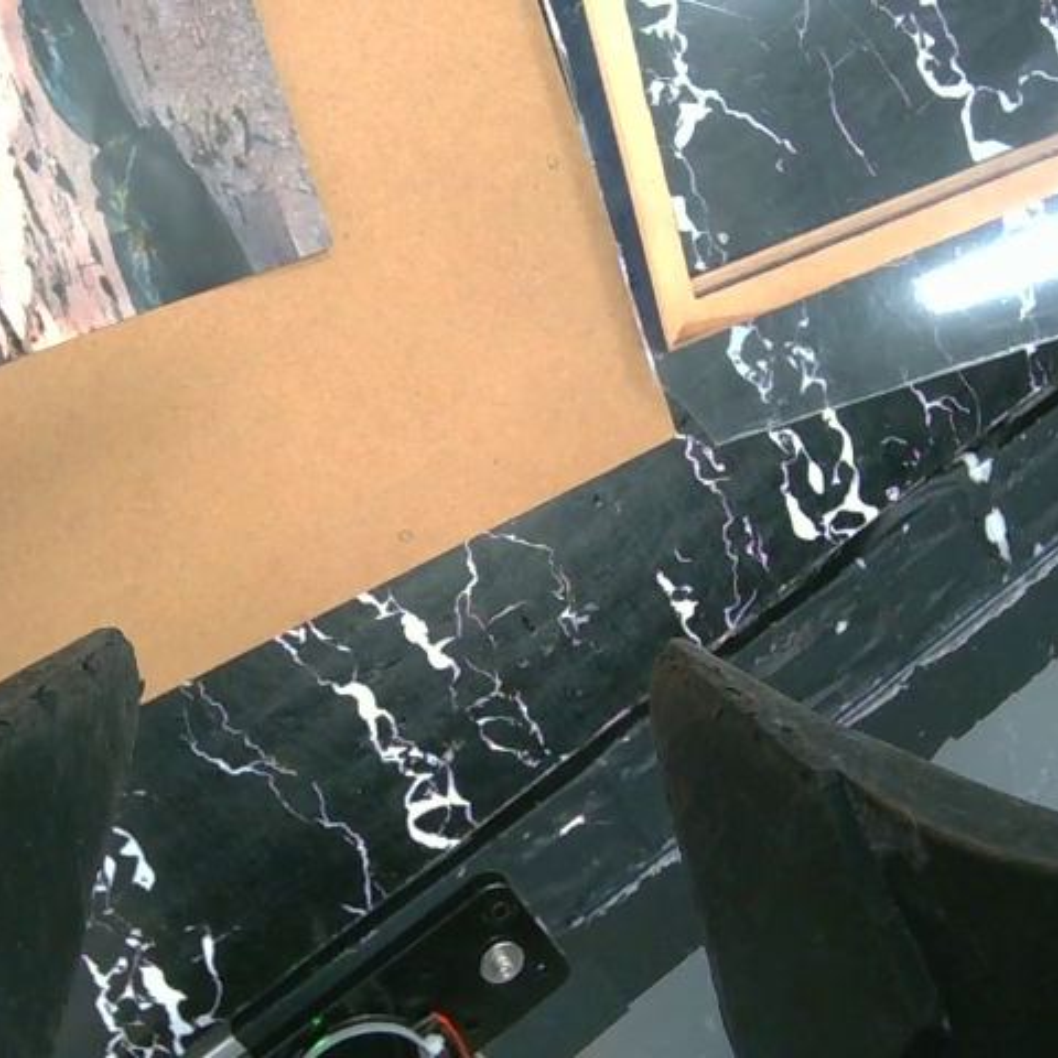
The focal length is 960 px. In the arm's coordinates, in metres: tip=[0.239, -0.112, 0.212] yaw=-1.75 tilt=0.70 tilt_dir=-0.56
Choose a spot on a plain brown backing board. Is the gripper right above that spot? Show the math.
Plain brown backing board: at (199, 472)
Spot straight below the gripper: (232, 466)
Offset right in the picture: about -0.011 m
Offset up in the picture: about -0.001 m
Picture right, in the arm's axes = (cos(yaw), sin(yaw)) = (cos(-1.75), sin(-1.75)) = (-0.178, -0.984)
Picture up, in the arm's axes = (-sin(yaw), cos(yaw)) = (0.984, -0.178)
Move = offset right * picture right + offset up * picture up = -0.011 * (-0.178, -0.984) + (-0.001) * (0.984, -0.178) = (0.001, 0.011) m
Goal = tip + move = (0.239, -0.112) + (0.001, 0.011) = (0.240, -0.101) m
Distance to move = sqrt(0.001^2 + 0.011^2) = 0.011 m
Lined up (within 0.02 m)? 0.011 < 0.02, so yes
